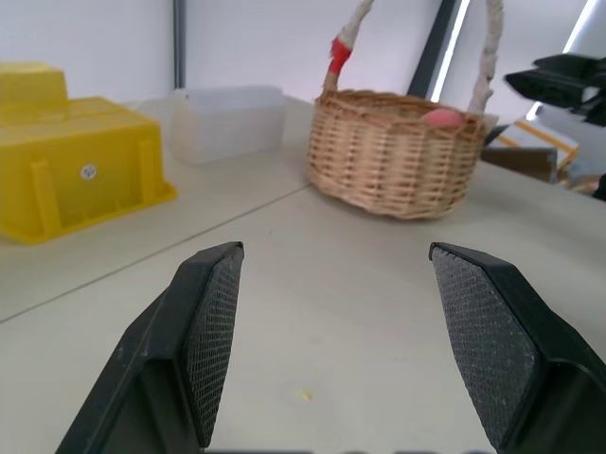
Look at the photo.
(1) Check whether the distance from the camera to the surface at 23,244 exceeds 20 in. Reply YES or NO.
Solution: NO
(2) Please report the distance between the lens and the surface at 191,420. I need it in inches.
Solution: 2.6
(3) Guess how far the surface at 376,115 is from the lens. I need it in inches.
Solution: 14.4
